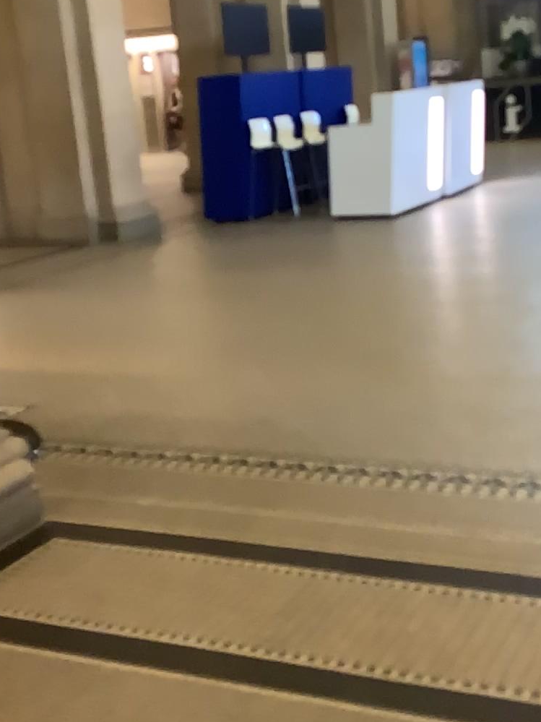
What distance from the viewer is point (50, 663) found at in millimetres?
2966

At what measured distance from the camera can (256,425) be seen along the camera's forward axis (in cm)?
462

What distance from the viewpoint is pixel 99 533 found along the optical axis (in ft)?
12.4

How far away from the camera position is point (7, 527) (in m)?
3.73

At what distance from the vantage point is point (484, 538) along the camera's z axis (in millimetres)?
3474

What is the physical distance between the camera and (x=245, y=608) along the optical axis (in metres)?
3.15
